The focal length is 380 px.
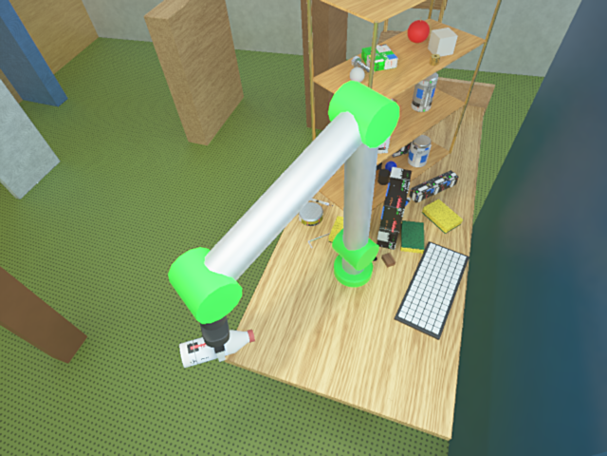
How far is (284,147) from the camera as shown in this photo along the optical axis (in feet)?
9.250

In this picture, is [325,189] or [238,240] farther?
[325,189]

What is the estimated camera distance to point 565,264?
0.931m

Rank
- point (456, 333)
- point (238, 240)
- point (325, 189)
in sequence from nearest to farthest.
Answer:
1. point (238, 240)
2. point (456, 333)
3. point (325, 189)

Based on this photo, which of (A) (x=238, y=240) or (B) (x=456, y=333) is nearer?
(A) (x=238, y=240)

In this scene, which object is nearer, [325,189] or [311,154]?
[311,154]

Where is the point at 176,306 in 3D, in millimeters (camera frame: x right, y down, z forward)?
(-682, 422, 2057)

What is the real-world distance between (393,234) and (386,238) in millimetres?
34

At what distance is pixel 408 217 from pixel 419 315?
0.373 m

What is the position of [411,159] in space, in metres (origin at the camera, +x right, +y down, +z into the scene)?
(0.403, -0.258, 1.429)

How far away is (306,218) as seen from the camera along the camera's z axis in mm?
1279

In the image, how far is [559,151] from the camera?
1157mm

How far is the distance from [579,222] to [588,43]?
1.992 ft

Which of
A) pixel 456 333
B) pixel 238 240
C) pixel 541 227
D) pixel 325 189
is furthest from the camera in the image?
pixel 325 189

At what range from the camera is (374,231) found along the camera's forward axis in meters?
1.277

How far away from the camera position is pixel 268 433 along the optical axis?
65.20 inches

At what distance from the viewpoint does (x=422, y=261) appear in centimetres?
117.9

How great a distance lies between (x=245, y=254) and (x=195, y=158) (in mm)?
2314

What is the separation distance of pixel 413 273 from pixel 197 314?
748 millimetres

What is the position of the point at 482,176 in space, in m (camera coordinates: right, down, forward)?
(1.192, -0.345, 2.544)

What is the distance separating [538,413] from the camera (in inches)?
34.87

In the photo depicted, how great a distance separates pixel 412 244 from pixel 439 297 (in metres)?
0.189

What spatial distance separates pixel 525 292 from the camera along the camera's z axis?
1.148 metres
